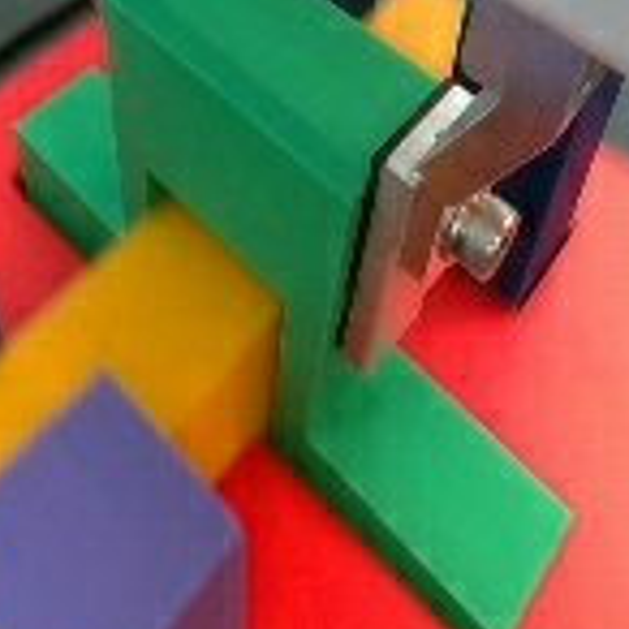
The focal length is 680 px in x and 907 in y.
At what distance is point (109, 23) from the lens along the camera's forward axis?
0.13 meters

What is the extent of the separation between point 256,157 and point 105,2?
0.04 metres

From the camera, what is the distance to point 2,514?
0.08 metres

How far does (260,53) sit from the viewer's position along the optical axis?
12.4 centimetres

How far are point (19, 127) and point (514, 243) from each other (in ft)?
0.44

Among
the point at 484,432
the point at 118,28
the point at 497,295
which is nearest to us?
the point at 118,28

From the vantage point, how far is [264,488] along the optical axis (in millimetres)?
153

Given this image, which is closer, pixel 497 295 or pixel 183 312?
pixel 183 312

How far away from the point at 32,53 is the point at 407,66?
260mm

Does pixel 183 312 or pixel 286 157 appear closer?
pixel 286 157

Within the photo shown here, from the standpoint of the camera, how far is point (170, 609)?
0.262 ft

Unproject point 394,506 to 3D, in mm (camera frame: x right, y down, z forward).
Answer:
(16, 30, 144)

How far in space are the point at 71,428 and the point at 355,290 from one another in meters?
0.06

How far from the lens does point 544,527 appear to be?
0.15 meters

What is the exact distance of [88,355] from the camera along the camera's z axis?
131mm

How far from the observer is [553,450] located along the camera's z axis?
0.540ft

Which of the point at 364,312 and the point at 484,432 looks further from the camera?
the point at 484,432

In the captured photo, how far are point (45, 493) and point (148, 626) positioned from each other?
0.066 ft

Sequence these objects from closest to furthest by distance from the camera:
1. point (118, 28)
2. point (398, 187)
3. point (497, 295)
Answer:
point (398, 187)
point (118, 28)
point (497, 295)

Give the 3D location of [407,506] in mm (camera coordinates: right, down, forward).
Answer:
(19, 30, 145)

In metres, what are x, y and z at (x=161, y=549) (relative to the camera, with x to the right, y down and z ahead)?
(-0.019, 0.022, 0.083)

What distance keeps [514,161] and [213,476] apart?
0.08 m

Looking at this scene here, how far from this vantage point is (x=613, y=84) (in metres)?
0.17
